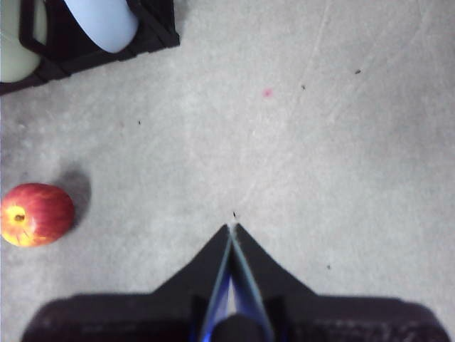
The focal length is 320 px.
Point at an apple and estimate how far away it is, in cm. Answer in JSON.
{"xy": [35, 214], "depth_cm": 34.6}
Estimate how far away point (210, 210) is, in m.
0.34
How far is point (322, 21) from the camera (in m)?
0.33
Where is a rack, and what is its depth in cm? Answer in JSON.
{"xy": [150, 36], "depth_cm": 37.1}
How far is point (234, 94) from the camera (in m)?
0.35
